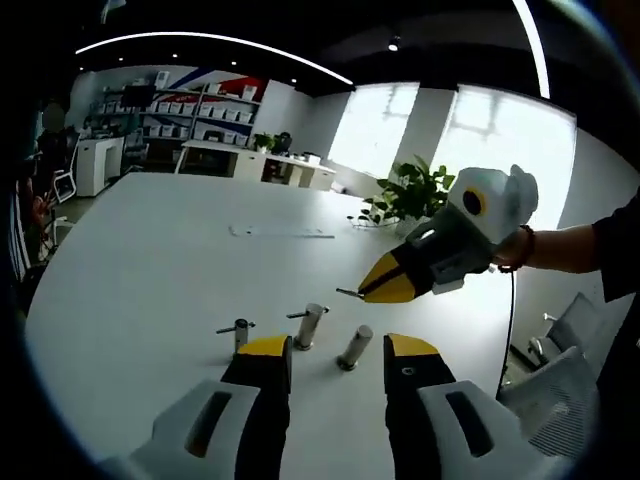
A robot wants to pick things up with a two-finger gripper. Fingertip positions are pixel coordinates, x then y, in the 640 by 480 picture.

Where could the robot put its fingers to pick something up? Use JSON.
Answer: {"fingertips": [[281, 321], [329, 329]]}

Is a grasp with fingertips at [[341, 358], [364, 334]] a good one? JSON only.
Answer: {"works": true}

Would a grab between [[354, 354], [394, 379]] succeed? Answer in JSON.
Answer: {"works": false, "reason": "finger_hits_object"}

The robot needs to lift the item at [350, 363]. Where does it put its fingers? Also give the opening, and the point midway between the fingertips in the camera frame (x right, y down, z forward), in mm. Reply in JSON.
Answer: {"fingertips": [[338, 329], [375, 365]], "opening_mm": 66, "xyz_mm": [27, 123, 230]}

